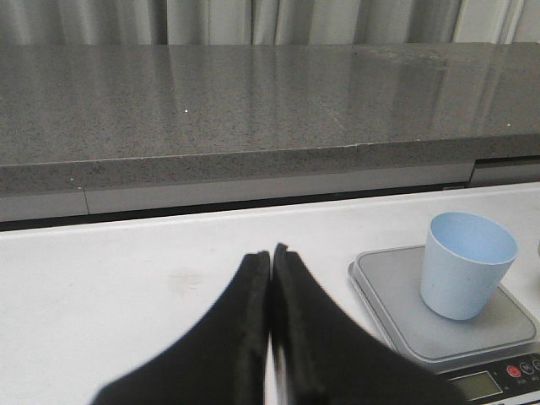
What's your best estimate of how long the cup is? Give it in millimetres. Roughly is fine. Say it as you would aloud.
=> one hundred millimetres
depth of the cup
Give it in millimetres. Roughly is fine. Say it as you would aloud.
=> three hundred forty-eight millimetres
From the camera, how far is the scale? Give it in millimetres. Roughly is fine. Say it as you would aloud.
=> four hundred twenty millimetres
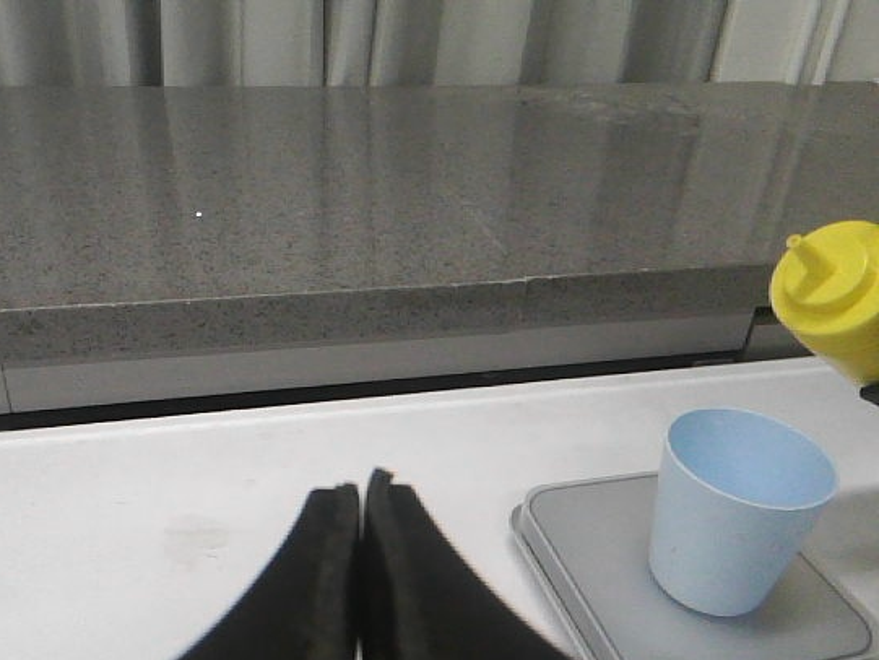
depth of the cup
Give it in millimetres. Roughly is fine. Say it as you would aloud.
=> three hundred fifty-six millimetres
